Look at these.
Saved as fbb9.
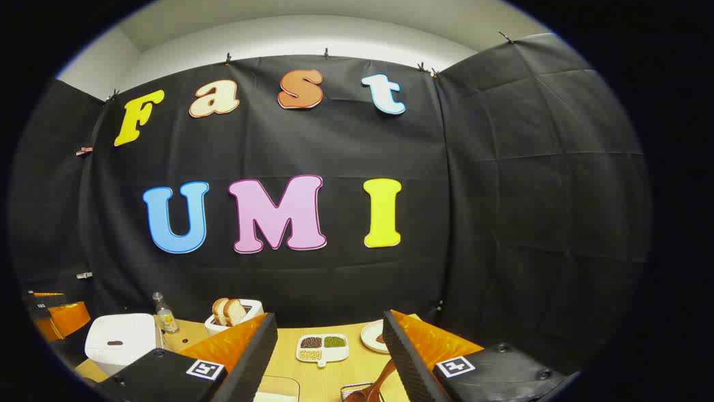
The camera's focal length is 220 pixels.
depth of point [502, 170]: 792 millimeters
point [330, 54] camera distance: 909 millimeters
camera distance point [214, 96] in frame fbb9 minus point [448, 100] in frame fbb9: -341 millimeters
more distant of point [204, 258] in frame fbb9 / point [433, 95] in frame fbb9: Point [433, 95] in frame fbb9
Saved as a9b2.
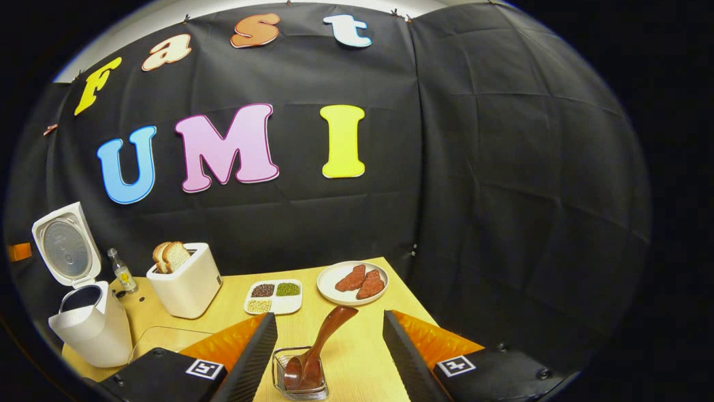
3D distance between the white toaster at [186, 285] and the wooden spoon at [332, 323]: 392 millimeters
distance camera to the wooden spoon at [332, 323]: 255 millimeters
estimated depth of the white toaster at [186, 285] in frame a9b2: 364 millimeters
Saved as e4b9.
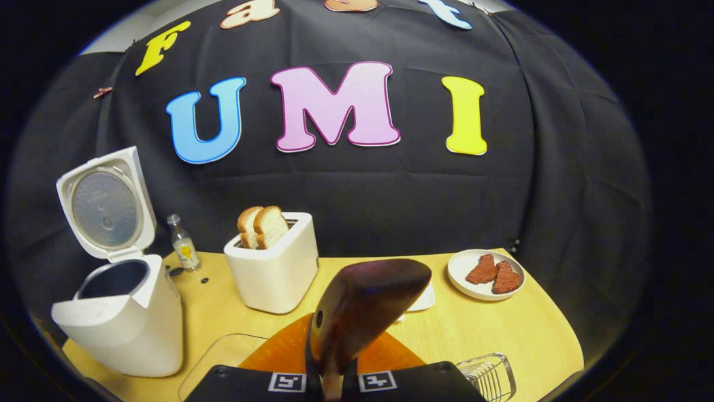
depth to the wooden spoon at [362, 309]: 57 millimeters
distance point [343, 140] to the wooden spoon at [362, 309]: 595 millimeters
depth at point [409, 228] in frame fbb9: 926 millimeters
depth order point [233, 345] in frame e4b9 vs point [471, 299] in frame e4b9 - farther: Point [471, 299] in frame e4b9
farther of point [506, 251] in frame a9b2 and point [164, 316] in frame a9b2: Point [506, 251] in frame a9b2
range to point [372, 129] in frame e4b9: 599 millimeters
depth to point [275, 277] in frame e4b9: 330 millimeters
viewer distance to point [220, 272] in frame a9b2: 673 millimeters
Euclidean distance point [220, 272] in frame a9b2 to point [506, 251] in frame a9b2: 1076 millimeters
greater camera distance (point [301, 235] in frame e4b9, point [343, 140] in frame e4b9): Point [343, 140] in frame e4b9
